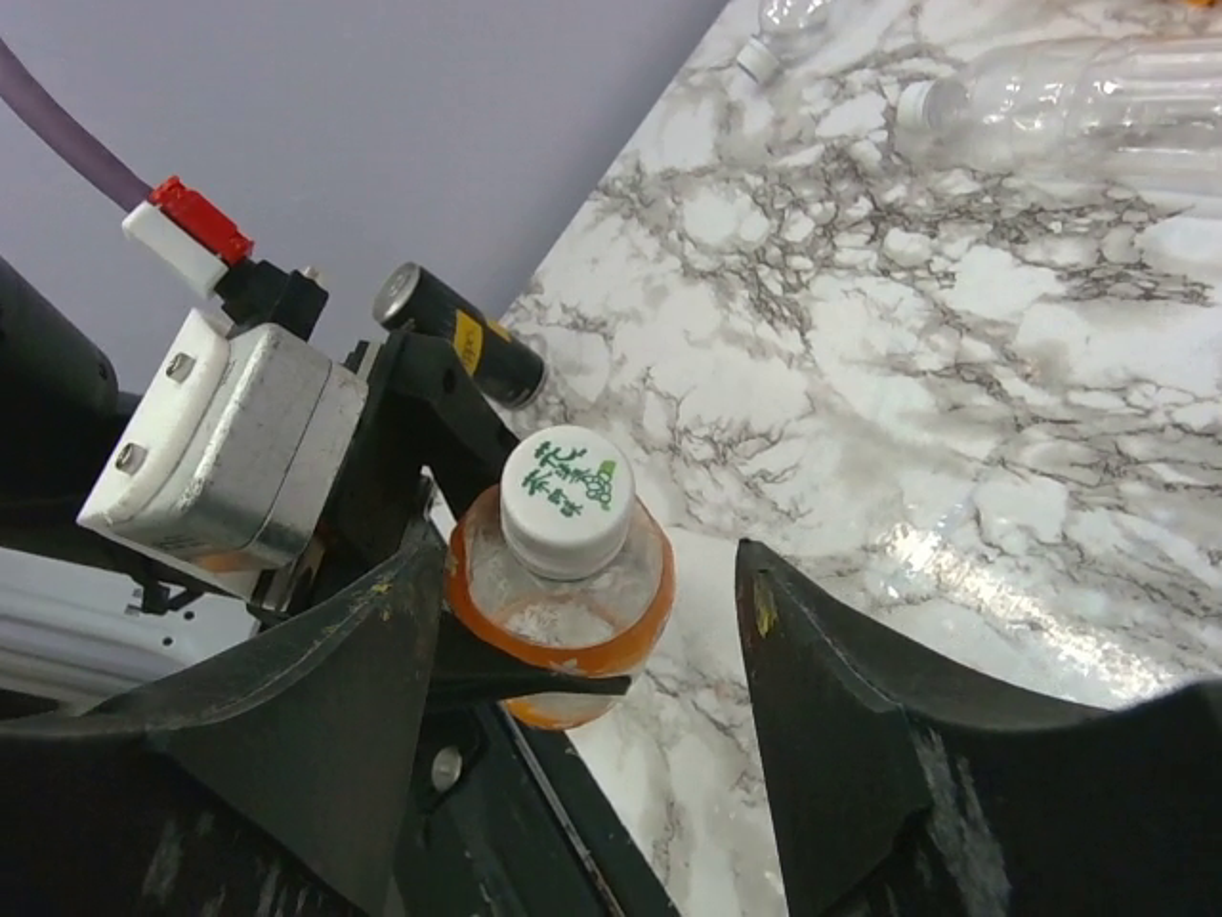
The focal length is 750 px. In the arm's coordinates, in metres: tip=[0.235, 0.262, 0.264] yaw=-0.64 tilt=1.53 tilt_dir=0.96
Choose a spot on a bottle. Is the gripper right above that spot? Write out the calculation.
Bottle: pixel (562, 562)
Spot straight below the gripper: (985, 793)
Offset right in the image ≈ -0.015 m
Offset up in the image ≈ 0.009 m
Image right, in the arm's axes = (cos(yaw), sin(yaw)) = (cos(-0.64), sin(-0.64)) = (0.802, -0.597)
Image up, in the arm's axes = (-sin(yaw), cos(yaw)) = (0.597, 0.802)
Move = offset right * image right + offset up * image up = -0.015 * (0.802, -0.597) + 0.009 * (0.597, 0.802) = (-0.007, 0.016) m
New position = tip + move = (0.235, 0.262) + (-0.007, 0.016) = (0.228, 0.278) m
Length of the move = sqrt((-0.007)^2 + 0.016^2) = 0.017 m
Lined up (within 0.02 m)? 0.017 < 0.02, so yes
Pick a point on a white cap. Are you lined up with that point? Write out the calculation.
White cap: pixel (566, 482)
Spot straight below the gripper: (985, 793)
Offset right in the image ≈ -0.006 m
Offset up in the image ≈ 0.021 m
Image right, in the arm's axes = (cos(yaw), sin(yaw)) = (cos(-0.64), sin(-0.64)) = (0.802, -0.597)
Image up, in the arm's axes = (-sin(yaw), cos(yaw)) = (0.597, 0.802)
Move = offset right * image right + offset up * image up = -0.006 * (0.802, -0.597) + 0.021 * (0.597, 0.802) = (0.008, 0.020) m
New position = tip + move = (0.235, 0.262) + (0.008, 0.020) = (0.243, 0.282) m
Length of the move = sqrt(0.008^2 + 0.020^2) = 0.022 m
Lined up (within 0.02 m)? 0.022 >= 0.02, so no
